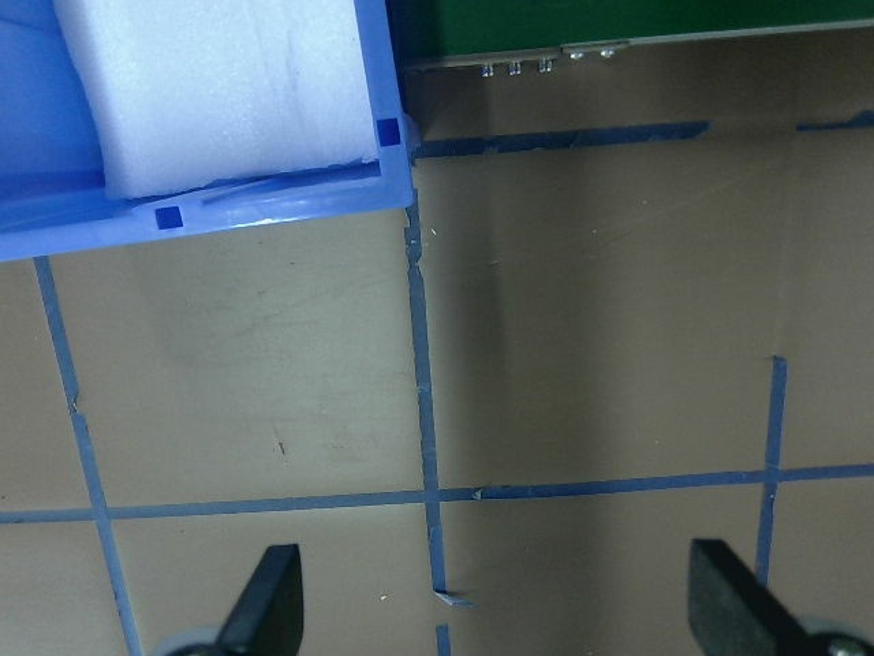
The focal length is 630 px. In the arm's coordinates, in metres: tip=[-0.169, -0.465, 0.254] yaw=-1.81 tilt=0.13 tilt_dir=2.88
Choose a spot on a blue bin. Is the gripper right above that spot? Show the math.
Blue bin: pixel (34, 89)
Where the gripper would land: (462, 321)
Gap right in the image ≈ -0.217 m
Gap up in the image ≈ 0.142 m
Image right, in the arm's axes = (cos(yaw), sin(yaw)) = (cos(-1.81), sin(-1.81)) = (-0.237, -0.972)
Image up, in the arm's axes = (-sin(yaw), cos(yaw)) = (0.972, -0.237)
Move = gap right × image right + gap up × image up = -0.217 × (-0.237, -0.972) + 0.142 × (0.972, -0.237) = (0.189, 0.177) m
New position = tip + move = (-0.169, -0.465) + (0.189, 0.177) = (0.020, -0.288) m
Length of the move = √(0.189² + 0.177²) = 0.259 m
Lined up (within 0.02 m)? 0.259 ≥ 0.02, so no
